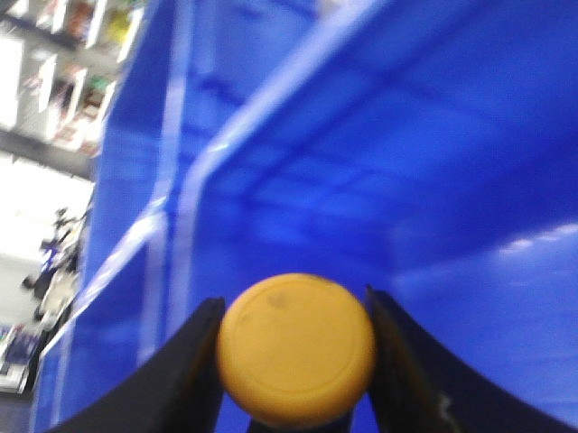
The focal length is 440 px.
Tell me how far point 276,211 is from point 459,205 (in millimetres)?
121

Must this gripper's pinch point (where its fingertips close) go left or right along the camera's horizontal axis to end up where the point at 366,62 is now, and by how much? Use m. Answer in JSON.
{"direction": "right", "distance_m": 0.029}

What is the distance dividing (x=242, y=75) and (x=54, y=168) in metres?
0.998

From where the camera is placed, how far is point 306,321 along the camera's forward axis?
101 millimetres

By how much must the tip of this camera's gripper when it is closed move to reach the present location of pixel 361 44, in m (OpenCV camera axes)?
(0.026, -0.093, 0.052)

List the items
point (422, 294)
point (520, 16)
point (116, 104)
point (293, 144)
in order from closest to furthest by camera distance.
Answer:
point (520, 16)
point (293, 144)
point (422, 294)
point (116, 104)

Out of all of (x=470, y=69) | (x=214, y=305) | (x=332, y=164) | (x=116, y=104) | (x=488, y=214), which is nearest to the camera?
(x=214, y=305)

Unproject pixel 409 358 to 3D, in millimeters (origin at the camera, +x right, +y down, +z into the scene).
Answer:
(22, 28, 81)

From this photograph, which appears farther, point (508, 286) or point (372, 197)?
point (372, 197)

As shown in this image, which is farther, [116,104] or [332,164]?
[116,104]

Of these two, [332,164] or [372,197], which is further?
[372,197]

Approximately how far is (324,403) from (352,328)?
17 millimetres

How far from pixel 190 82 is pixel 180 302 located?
196 millimetres

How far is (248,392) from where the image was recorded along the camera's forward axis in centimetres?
9.1

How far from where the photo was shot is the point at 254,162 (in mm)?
247

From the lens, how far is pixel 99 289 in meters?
0.480

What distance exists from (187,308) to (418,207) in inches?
6.76

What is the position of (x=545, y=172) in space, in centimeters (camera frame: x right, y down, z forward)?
(14.5, -1.9, 25.1)

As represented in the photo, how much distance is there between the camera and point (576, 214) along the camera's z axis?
234 mm

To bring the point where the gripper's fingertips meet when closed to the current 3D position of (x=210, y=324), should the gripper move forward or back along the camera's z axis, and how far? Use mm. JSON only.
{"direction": "back", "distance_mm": 20}

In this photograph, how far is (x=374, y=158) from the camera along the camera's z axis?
24.8cm

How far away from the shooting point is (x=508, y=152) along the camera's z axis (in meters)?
0.248

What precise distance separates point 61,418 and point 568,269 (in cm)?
61.7

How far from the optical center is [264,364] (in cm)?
9.4

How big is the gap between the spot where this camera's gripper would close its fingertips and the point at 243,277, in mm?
155

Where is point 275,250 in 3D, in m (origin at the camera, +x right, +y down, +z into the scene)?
(-0.007, 0.029, 0.287)

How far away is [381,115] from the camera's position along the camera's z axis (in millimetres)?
210
